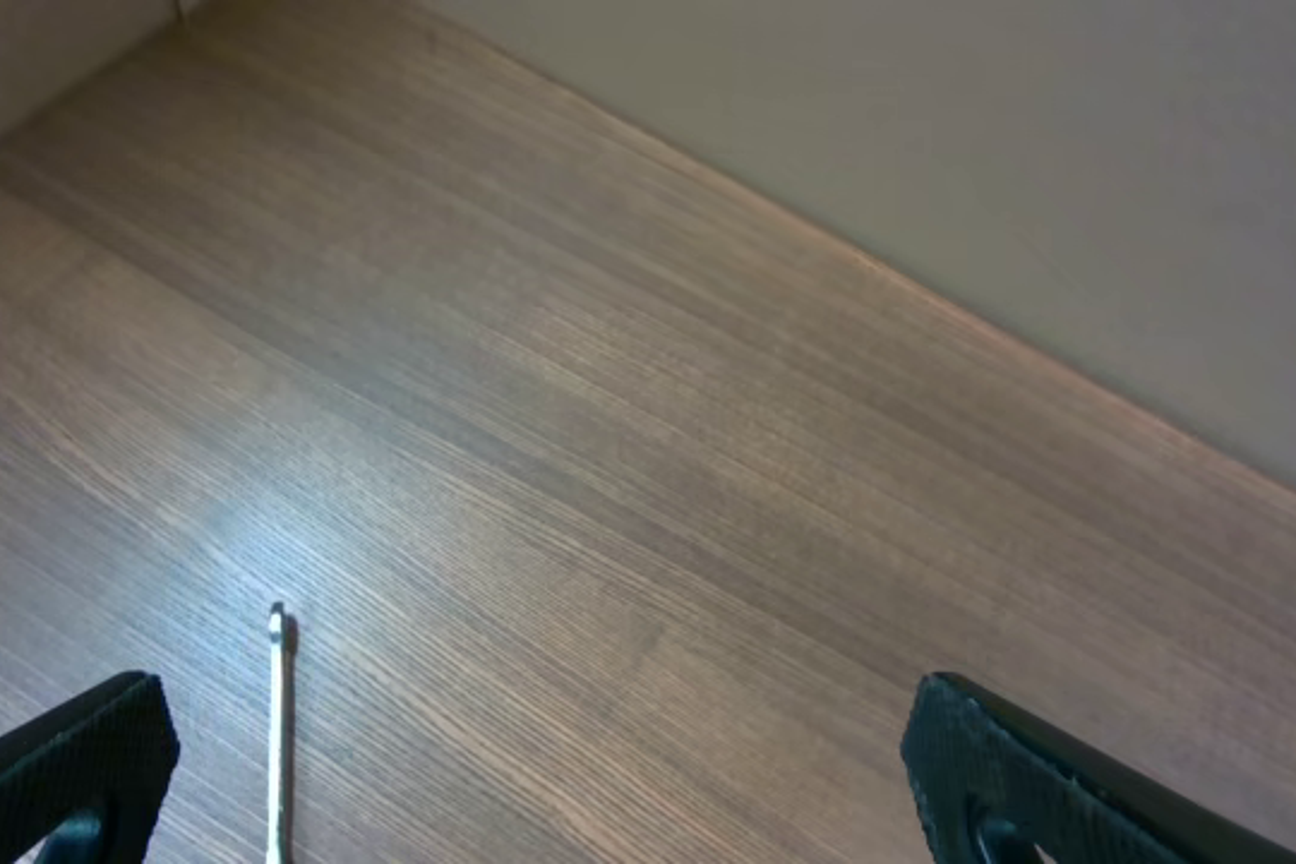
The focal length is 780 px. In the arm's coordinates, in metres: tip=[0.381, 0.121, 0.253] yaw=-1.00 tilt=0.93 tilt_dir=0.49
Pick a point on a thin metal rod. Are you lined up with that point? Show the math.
Thin metal rod: pixel (282, 622)
Spot straight below the gripper: (476, 795)
Error right in the picture: about -0.091 m
Error up in the picture: about 0.069 m
Picture right, in the arm's axes = (cos(yaw), sin(yaw)) = (cos(-1.00), sin(-1.00)) = (0.540, -0.841)
Picture up, in the arm's axes = (-sin(yaw), cos(yaw)) = (0.841, 0.540)
Move = error right * picture right + error up * picture up = -0.091 * (0.540, -0.841) + 0.069 * (0.841, 0.540) = (0.009, 0.114) m
Target = tip + move = (0.381, 0.121) + (0.009, 0.114) = (0.390, 0.235) m
Distance to move = sqrt(0.009^2 + 0.114^2) = 0.114 m
Lined up (within 0.02 m)? 0.114 >= 0.02, so no
